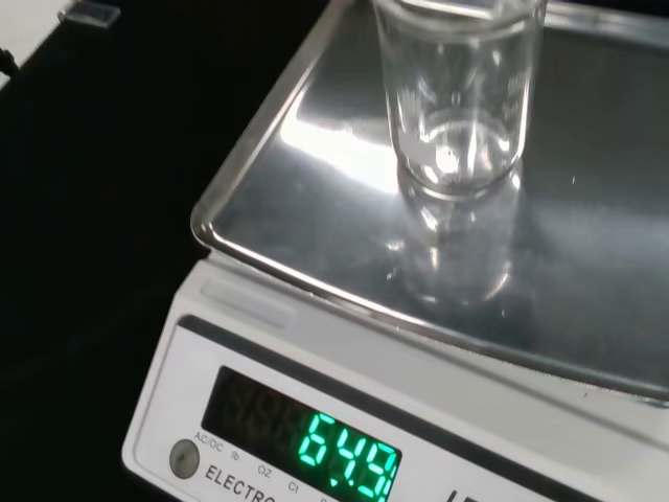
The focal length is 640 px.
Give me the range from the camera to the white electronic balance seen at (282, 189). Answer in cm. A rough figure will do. about 25 centimeters
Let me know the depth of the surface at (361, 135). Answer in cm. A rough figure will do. about 26 centimeters
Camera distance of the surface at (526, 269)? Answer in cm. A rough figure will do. about 22 centimeters
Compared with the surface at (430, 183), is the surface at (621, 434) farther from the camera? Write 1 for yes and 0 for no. 0
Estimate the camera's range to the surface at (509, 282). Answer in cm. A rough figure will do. about 22 centimeters
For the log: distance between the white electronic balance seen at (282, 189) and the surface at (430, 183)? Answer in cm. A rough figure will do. about 6 centimeters
